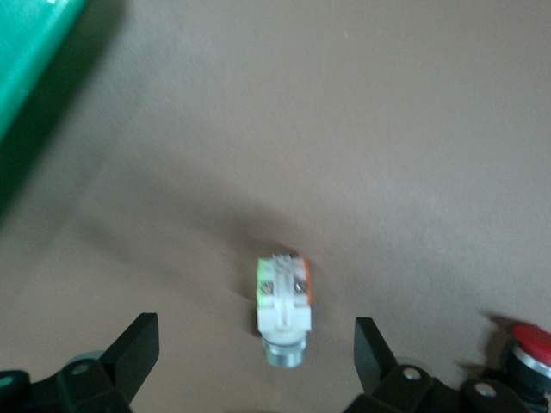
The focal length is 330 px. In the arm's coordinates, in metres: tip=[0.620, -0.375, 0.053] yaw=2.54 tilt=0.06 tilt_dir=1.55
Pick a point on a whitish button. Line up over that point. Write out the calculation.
Whitish button: at (283, 306)
Spot straight below the gripper: (258, 315)
Error right in the image ~ 0.014 m
Error up in the image ~ 0.005 m
Image right, in the arm's axes = (cos(yaw), sin(yaw)) = (cos(2.54), sin(2.54)) = (-0.824, 0.566)
Image up, in the arm's axes = (-sin(yaw), cos(yaw)) = (-0.566, -0.824)
Move = error right * image right + error up * image up = 0.014 * (-0.824, 0.566) + 0.005 * (-0.566, -0.824) = (-0.014, 0.004) m
Goal = tip + move = (0.620, -0.375) + (-0.014, 0.004) = (0.606, -0.371) m
Distance to move = sqrt((-0.014)**2 + 0.004**2) = 0.015 m
Already lined up (within 0.02 m)? 0.015 < 0.02, so yes
